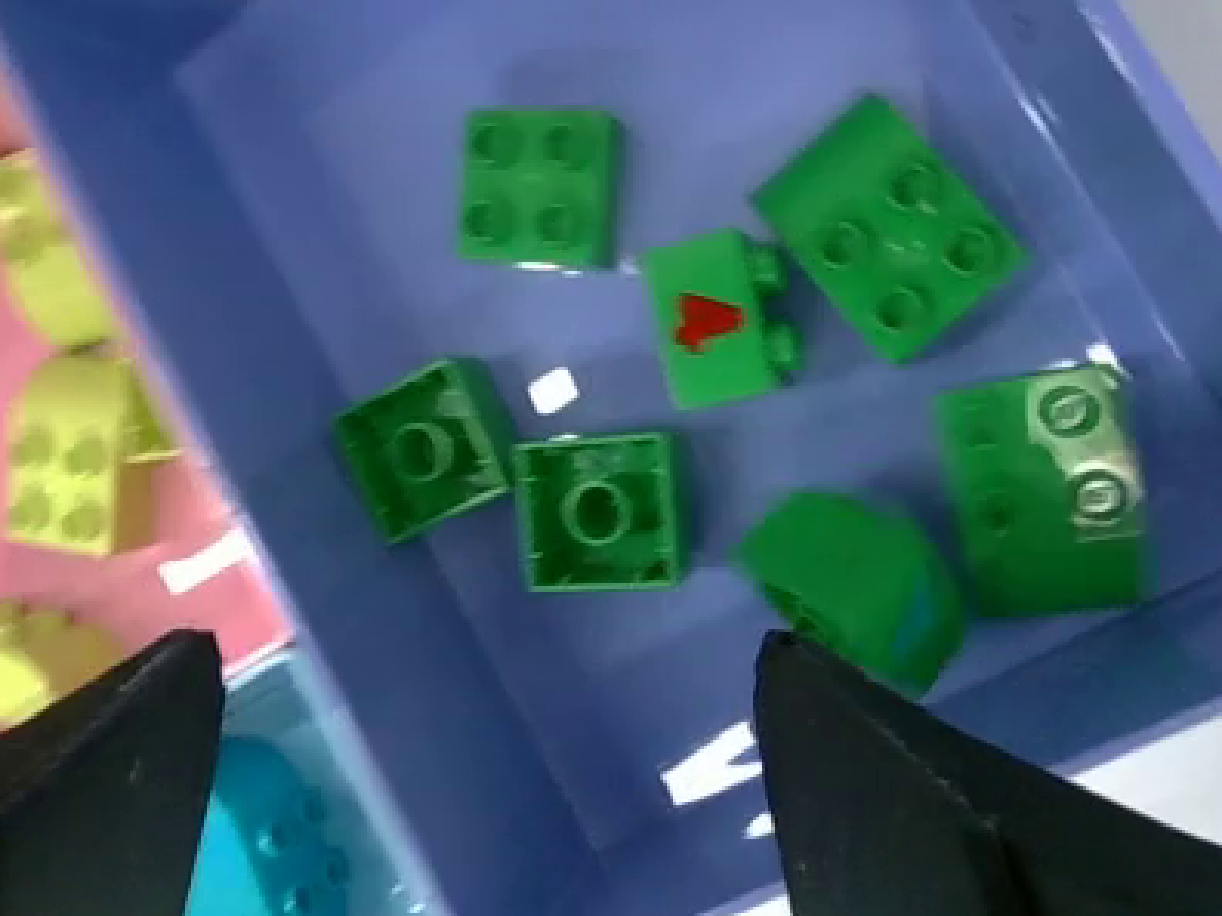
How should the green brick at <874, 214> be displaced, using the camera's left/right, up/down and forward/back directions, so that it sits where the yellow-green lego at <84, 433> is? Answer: left by 6.7 in, down by 1.5 in, forward by 2.6 in
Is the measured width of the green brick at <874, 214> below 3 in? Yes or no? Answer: yes
